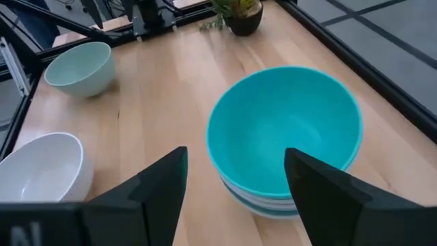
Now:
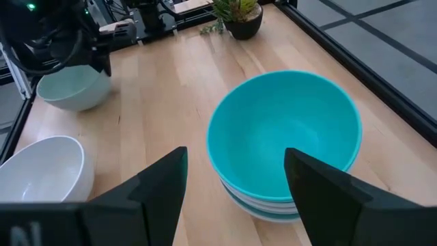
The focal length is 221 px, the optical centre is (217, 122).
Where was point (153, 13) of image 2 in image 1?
[153, 9]
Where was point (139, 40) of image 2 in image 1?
[138, 36]
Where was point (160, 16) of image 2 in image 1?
[159, 12]
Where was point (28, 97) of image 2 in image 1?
[26, 94]
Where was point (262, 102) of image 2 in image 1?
[262, 98]
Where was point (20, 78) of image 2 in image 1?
[18, 75]
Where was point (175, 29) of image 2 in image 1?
[174, 25]
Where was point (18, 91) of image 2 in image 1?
[16, 88]
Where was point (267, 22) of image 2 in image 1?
[267, 18]
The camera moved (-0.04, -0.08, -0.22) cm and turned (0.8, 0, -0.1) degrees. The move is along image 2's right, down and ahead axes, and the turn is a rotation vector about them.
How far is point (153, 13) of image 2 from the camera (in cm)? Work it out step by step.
In image 1: (153, 9)
Lens distortion: small
Without the rotation = (153, 9) rotated by (-0.8, 0, 0.1) degrees = (154, 13)
Disparity in x = 154 - 153 = 1 px, too small to triangulate
Estimated depth: about 61.6 cm
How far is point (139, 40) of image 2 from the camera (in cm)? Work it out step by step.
In image 1: (138, 36)
Lens distortion: small
Without the rotation = (138, 36) rotated by (-0.8, 0, 0.1) degrees = (139, 39)
Disparity in y = 39 - 40 = -1 px, too small to triangulate
Estimated depth: about 63.8 cm
